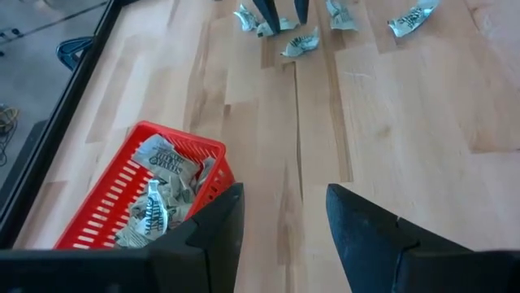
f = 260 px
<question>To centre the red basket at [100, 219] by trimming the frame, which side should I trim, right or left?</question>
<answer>right</answer>
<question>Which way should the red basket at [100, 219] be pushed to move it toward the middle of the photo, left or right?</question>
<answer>right</answer>
